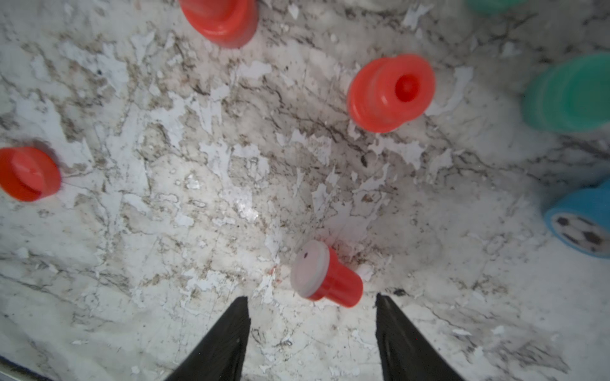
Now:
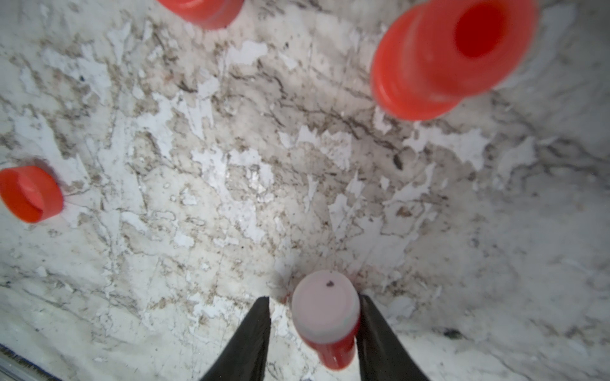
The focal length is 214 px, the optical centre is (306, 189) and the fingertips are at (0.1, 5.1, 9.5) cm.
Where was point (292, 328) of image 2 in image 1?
[277, 296]
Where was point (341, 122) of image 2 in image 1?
[324, 128]
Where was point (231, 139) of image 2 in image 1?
[235, 135]
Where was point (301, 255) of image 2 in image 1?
[287, 232]
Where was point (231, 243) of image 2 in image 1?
[228, 222]
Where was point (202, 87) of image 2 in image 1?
[215, 91]
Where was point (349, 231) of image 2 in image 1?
[326, 212]
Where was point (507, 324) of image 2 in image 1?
[435, 282]
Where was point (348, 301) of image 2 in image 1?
[324, 266]
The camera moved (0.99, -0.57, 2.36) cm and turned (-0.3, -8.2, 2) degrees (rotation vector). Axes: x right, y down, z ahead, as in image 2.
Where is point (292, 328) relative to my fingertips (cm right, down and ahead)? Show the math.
Same point in image 1: (277, 296)
Lens distortion: small
Without the rotation = (277, 296) rotated by (0.3, 8.2, -2) degrees = (312, 294)
Shift in y = 294 - 328 = -34 px
Pixels from centre = 294 - 189 = 105 px
Depth = (focal length · move down - pixels from centre · move ahead) / shift = (214 · (-0.57) - 105 · 2.36) / (-34) = (-121.98 - 247.8) / (-34) = -369.78 / (-34) = 10.9 cm
Right of the camera ≈ -0.7 cm
Down from the camera ≈ 6.7 cm
From the fingertips = (right, down, depth) - fingertips = (-0.7, 6.7, 10.9) - (0.1, 5.1, 9.5) = (-0.8, 1.6, 1.4) cm
Between the fingers? no
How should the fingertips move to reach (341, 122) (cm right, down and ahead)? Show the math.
Same point in image 1: (324, 128)
Lens distortion: small, but non-square pixels can throw off triangulation
Depth ≈ 7.7 cm
Right of the camera = (x - centre x) · depth / focal length = (341 - 306) · 7.7 / 214 = 1.3 cm
Down from the camera = (y - centre y) · depth / focal length = (122 - 189) · 7.7 / 214 = -2.4 cm
From the fingertips = (right, down, depth) - fingertips = (1.3, -2.4, 7.7) - (0.1, 5.1, 9.5) = (1.2, -7.5, -1.8) cm
Between the fingers? no
